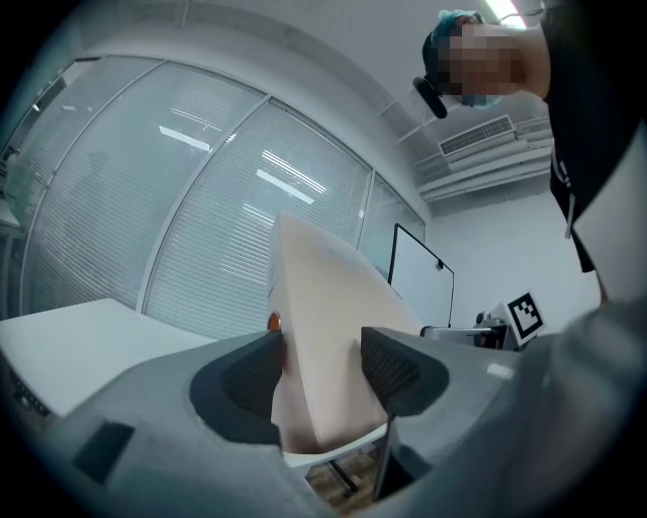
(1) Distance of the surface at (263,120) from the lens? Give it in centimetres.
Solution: Close to 78.8 cm.
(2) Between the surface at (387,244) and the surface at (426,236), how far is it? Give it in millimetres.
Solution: About 880 mm.
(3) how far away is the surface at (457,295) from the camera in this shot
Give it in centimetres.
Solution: Its depth is about 136.0 cm.
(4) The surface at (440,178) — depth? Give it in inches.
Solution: Around 61.6 in.
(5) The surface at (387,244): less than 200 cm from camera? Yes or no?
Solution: Yes
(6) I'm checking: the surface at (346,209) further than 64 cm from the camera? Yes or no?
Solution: Yes
